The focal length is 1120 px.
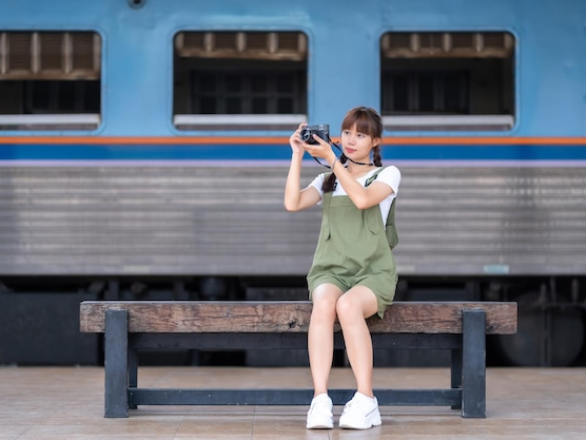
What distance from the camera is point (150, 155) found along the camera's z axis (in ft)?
26.2

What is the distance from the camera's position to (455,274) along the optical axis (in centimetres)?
805

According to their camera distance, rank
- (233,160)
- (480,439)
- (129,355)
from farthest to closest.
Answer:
(233,160) → (129,355) → (480,439)

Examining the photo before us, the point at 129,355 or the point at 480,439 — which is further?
the point at 129,355

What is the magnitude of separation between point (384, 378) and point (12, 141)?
313cm

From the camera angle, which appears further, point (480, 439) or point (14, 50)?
point (14, 50)

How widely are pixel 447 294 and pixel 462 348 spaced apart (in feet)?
8.90

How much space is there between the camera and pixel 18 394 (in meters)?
6.79

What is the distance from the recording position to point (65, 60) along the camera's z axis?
8.06 metres

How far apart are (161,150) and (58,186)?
30.9 inches

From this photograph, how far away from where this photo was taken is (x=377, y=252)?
5.49 m

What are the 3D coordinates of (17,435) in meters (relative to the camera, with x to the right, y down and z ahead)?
(-1.27, 0.99, 5.17)

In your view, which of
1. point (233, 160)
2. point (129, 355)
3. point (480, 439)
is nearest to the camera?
point (480, 439)

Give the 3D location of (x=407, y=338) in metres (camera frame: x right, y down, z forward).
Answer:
(0.58, 0.60, 5.74)

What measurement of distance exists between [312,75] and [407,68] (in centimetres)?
74

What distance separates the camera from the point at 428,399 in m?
5.64

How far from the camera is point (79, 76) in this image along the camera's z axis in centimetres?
809

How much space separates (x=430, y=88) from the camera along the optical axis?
828 cm

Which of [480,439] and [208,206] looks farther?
[208,206]

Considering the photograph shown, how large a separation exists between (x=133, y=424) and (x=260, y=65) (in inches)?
138

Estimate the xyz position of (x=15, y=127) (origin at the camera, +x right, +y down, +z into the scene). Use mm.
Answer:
(-1995, -666, 8062)

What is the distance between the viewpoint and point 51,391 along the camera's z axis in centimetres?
691

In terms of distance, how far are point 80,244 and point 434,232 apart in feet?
8.29
